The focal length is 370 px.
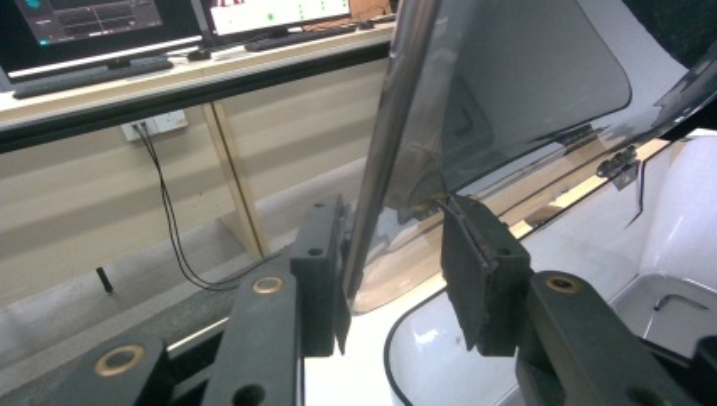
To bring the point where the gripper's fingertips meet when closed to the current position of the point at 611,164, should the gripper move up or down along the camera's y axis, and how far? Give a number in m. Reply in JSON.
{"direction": "up", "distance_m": 0.025}

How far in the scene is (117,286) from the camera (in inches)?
56.84

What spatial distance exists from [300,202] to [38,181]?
3.192 feet

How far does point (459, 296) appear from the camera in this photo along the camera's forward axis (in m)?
0.09

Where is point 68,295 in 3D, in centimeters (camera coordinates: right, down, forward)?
(-113.9, 36.5, 143.1)

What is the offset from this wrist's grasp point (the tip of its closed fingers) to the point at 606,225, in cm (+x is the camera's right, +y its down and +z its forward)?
(11.9, 0.5, 7.7)

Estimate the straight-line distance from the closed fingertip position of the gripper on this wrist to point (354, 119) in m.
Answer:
1.40

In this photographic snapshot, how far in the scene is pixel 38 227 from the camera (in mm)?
1009

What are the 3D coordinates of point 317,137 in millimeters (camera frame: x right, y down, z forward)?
(-156, -250, 1417)

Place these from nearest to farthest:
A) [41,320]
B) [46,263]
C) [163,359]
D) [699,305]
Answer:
[163,359] → [699,305] → [46,263] → [41,320]

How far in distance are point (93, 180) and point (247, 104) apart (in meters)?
0.51

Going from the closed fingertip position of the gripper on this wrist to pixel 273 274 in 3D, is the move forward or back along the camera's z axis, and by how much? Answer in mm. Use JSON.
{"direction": "back", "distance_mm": 36}

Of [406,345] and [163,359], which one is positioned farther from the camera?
[406,345]

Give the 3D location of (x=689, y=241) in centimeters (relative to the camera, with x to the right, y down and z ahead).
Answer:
(20.3, 2.4, 22.2)

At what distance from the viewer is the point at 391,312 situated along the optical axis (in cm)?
9.5

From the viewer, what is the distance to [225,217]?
59.98 inches

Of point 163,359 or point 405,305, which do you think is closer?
point 163,359

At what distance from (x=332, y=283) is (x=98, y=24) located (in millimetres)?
1535

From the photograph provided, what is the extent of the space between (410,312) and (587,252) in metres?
0.14

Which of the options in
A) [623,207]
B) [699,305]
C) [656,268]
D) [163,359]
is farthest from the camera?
[656,268]

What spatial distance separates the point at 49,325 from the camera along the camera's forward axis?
1297 millimetres

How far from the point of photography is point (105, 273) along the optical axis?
4.971 feet

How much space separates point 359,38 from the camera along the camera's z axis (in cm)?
129.2

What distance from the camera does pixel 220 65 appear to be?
1.12 metres

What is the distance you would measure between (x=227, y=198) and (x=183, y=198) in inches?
5.85

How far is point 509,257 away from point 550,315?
0.01 meters

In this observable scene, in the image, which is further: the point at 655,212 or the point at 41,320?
the point at 41,320
